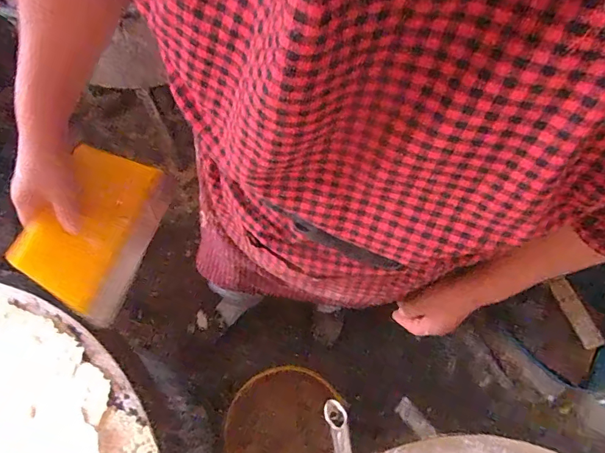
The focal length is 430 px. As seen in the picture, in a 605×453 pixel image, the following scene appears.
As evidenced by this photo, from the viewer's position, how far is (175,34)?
22.1 cm

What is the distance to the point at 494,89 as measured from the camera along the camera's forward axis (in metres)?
0.172

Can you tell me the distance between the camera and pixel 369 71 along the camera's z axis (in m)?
0.187

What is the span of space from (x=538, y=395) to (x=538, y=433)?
7.7 cm

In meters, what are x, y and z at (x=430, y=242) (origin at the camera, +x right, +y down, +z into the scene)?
(0.075, 0.009, 0.253)

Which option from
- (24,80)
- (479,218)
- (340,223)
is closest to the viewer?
(479,218)

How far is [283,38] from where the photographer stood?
6.16 inches

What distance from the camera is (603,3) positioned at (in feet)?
0.464

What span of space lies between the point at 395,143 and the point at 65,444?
472 millimetres

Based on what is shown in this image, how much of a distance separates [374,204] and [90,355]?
16.05 inches

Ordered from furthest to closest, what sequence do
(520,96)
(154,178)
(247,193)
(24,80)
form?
(154,178) → (24,80) → (247,193) → (520,96)

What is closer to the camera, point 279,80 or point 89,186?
point 279,80

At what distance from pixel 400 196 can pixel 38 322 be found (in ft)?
1.520

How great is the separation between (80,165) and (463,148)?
0.414 meters

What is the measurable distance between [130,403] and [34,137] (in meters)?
0.303

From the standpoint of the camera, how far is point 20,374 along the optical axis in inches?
18.65

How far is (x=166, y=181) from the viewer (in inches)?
21.17

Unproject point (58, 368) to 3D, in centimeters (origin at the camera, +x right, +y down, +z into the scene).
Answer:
(-28.0, 16.3, 48.0)

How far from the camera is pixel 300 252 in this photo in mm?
344

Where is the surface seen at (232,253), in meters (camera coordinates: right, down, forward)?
(-0.103, 0.040, 0.623)

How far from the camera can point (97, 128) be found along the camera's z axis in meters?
0.467

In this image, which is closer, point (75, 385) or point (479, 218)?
point (479, 218)

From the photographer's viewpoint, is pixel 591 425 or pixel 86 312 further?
pixel 591 425
